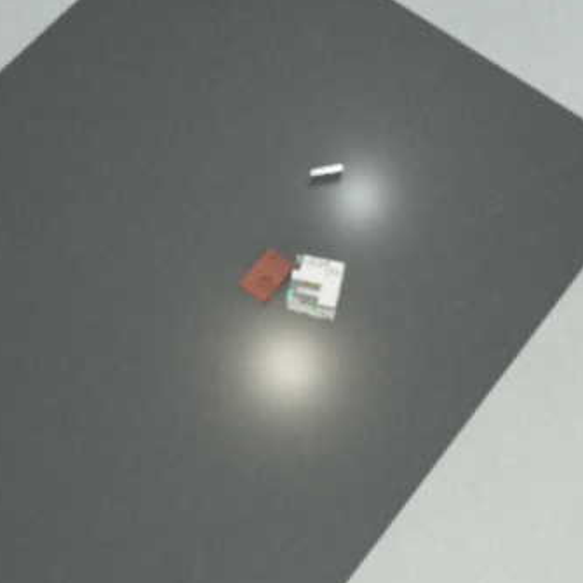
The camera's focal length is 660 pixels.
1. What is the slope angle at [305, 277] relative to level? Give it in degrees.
0 deg
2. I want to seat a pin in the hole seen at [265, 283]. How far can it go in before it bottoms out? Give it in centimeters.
0.8 cm
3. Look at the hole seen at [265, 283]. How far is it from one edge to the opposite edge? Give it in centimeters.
2.8 cm
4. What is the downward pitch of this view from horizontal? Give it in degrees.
73 deg
